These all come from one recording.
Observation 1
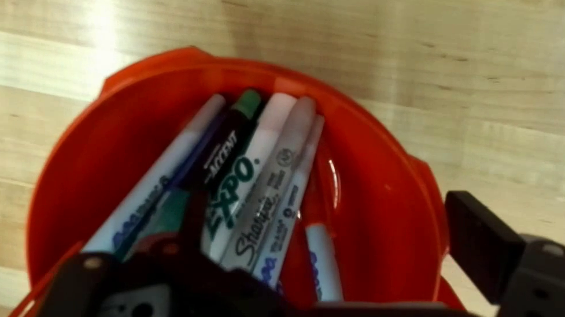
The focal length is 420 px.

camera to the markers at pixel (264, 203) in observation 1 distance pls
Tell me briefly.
Looks like 6.2 inches.

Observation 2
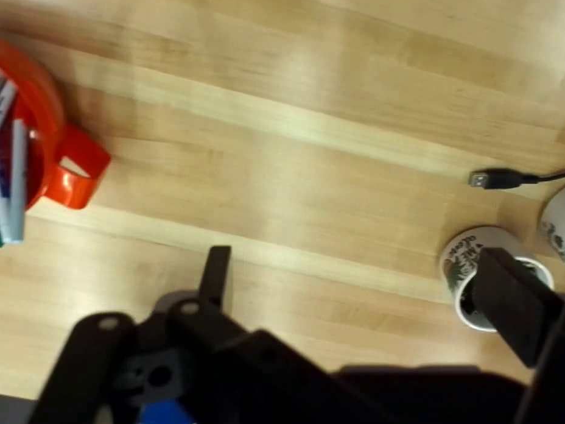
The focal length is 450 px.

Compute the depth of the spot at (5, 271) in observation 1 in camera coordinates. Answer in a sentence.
Its depth is about 9.0 inches.

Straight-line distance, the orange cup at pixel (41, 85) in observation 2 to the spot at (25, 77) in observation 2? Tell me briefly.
Best guess: 0.7 inches.

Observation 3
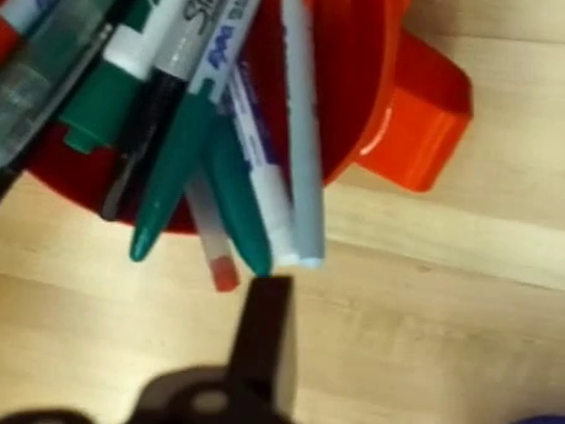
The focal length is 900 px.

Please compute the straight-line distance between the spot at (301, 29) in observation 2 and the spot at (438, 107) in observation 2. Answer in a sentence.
They're about 4.9 inches apart.

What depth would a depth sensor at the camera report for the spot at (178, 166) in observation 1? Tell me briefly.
6.4 inches.

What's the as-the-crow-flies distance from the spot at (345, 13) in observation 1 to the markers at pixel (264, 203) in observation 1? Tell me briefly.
About 3.7 inches, straight-line.

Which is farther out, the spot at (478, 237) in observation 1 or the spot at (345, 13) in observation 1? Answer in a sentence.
The spot at (345, 13) in observation 1 sits farther back.

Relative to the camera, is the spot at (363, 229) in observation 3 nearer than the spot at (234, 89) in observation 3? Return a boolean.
false

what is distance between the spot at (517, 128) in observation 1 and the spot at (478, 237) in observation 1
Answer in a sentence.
It's about 3.4 inches.

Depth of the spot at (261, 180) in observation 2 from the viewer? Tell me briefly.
Around 15.2 inches.

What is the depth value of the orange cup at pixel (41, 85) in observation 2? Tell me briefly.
Estimated at 11.5 inches.

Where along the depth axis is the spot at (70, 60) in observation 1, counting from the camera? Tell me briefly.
Around 7.8 inches.

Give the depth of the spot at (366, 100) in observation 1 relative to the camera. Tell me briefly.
7.9 inches.

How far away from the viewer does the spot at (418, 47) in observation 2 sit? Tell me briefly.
13.2 inches or so.

